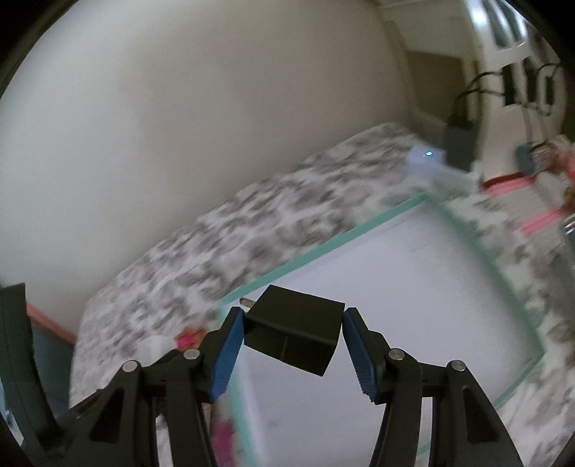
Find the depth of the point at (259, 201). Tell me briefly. The depth of the point at (259, 201) is 16.1in.
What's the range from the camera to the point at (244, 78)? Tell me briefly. The estimated depth of the point at (244, 78) from the camera is 13.0in.
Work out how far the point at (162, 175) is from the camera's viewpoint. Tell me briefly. From the lens, the point at (162, 175) is about 17.3in away.
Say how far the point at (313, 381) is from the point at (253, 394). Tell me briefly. As the crow flies, the point at (313, 381) to the point at (253, 394) is 2.8in.
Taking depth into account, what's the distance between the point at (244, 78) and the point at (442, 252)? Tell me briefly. The estimated distance from the point at (442, 252) to the point at (244, 78) is 17.7in.
